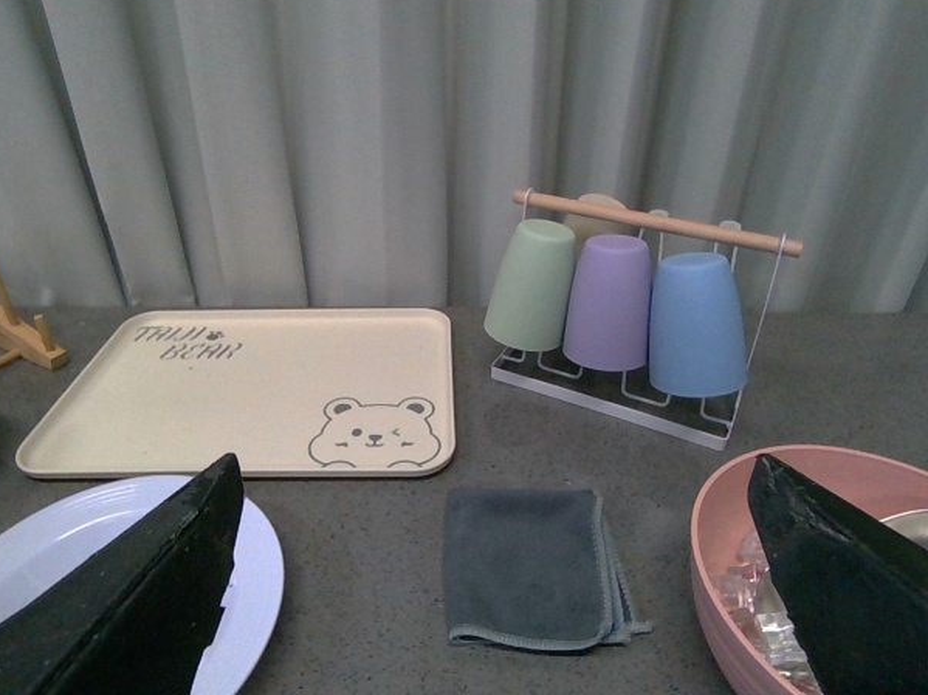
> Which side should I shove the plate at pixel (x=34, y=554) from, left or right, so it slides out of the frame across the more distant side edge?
left
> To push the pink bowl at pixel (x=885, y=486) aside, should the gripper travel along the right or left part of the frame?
right
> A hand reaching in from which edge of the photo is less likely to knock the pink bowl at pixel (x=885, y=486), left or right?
left
